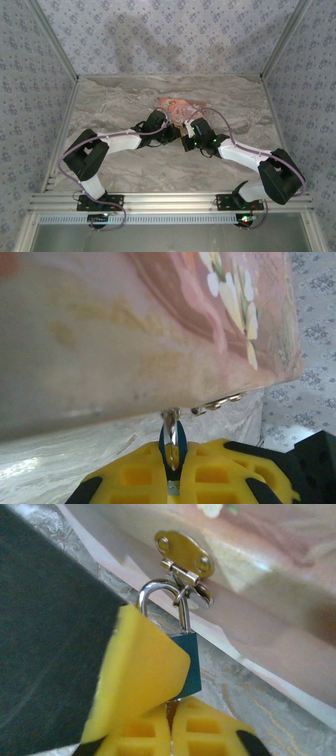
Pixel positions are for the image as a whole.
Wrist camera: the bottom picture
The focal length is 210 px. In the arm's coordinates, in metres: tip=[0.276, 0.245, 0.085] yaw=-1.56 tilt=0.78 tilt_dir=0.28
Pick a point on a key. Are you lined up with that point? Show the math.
Key: pixel (169, 707)
Going straight down, the gripper lands at: (171, 707)
Offset right in the image ≈ 0.003 m
Offset up in the image ≈ 0.001 m
Image right, in the arm's axes = (cos(yaw), sin(yaw)) = (cos(-1.56), sin(-1.56)) = (0.011, -1.000)
Image up, in the arm's axes = (-sin(yaw), cos(yaw)) = (1.000, 0.011)
Move = offset right × image right + offset up × image up = 0.003 × (0.011, -1.000) + 0.001 × (1.000, 0.011) = (0.001, -0.003) m
Target = tip + move = (0.276, 0.245) + (0.001, -0.003) = (0.277, 0.242) m
Length of the move = √(0.001² + (-0.003)²) = 0.003 m
Lined up (within 0.02 m)? 0.003 < 0.02, so yes
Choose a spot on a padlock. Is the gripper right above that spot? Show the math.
Padlock: pixel (192, 661)
Going straight down, the gripper lands at: (171, 707)
Offset right in the image ≈ 0.012 m
Offset up in the image ≈ 0.019 m
Image right, in the arm's axes = (cos(yaw), sin(yaw)) = (cos(-1.56), sin(-1.56)) = (0.011, -1.000)
Image up, in the arm's axes = (-sin(yaw), cos(yaw)) = (1.000, 0.011)
Move = offset right × image right + offset up × image up = 0.012 × (0.011, -1.000) + 0.019 × (1.000, 0.011) = (0.019, -0.012) m
Target = tip + move = (0.276, 0.245) + (0.019, -0.012) = (0.295, 0.233) m
Length of the move = √(0.019² + (-0.012)²) = 0.022 m
Lined up (within 0.02 m)? 0.022 ≥ 0.02, so no
